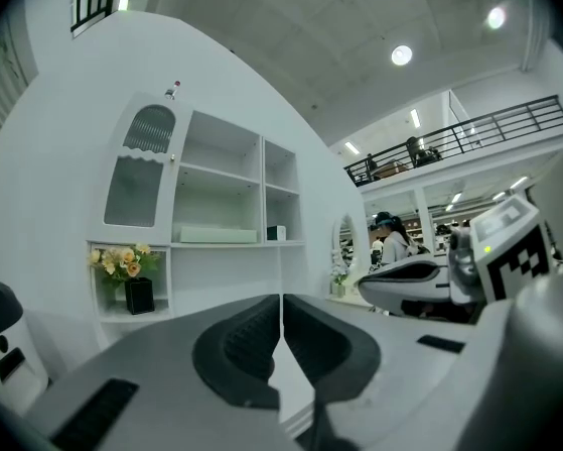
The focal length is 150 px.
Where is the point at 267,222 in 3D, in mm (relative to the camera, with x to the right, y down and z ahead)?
(-95, -20, 1022)

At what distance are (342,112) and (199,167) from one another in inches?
194.50

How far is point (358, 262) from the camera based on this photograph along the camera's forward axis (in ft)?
5.94

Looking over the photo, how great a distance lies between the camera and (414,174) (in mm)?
3007

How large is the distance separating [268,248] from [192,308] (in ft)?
1.90

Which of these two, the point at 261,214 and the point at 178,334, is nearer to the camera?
the point at 178,334

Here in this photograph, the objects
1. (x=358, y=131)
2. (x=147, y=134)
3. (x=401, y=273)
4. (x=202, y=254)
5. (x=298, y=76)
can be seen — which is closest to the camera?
(x=401, y=273)

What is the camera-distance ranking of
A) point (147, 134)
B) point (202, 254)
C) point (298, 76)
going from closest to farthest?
point (147, 134) → point (202, 254) → point (298, 76)

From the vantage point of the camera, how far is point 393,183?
11.148 feet

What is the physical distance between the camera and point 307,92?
3.25m

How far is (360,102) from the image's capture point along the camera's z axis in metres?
3.31

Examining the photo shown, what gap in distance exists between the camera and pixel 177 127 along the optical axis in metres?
0.50

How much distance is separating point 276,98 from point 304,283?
1.84 metres

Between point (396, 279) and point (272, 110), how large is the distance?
167.4 cm

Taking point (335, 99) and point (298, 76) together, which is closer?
point (298, 76)

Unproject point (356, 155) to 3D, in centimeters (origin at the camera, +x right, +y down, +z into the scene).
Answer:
(266.7, -245.0, 478.4)

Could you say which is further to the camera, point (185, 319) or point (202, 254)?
point (202, 254)

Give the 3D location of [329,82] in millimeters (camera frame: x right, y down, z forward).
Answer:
(1292, -3723, 2932)

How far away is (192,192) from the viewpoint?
2.454ft

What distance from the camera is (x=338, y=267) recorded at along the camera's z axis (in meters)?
1.27

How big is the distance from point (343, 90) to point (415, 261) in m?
4.99

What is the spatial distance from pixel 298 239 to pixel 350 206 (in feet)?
4.91

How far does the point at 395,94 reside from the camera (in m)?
2.80
